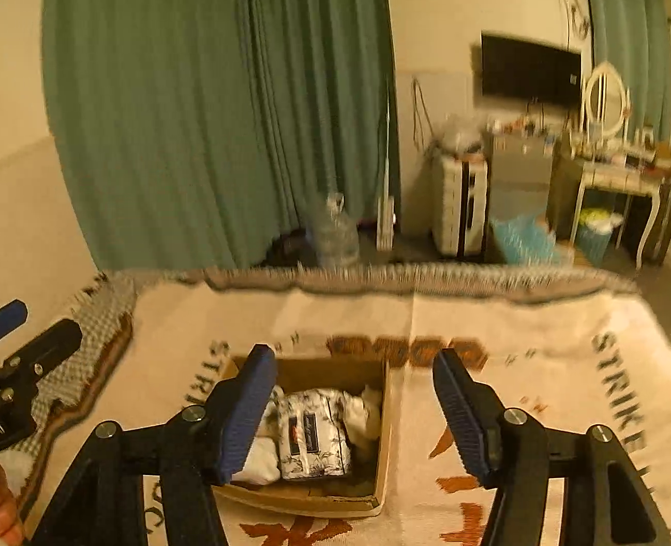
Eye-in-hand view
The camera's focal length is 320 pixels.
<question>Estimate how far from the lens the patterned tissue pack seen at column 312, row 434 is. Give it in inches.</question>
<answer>13.4</answer>
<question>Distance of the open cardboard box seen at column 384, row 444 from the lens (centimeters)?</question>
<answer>30.1</answer>
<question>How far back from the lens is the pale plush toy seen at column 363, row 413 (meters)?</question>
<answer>0.337</answer>
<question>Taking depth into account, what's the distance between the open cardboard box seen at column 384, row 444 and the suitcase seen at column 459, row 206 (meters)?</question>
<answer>1.594</answer>
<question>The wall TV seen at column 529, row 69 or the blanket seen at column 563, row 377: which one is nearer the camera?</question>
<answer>blanket</answer>
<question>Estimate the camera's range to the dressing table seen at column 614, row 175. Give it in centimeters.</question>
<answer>126.8</answer>
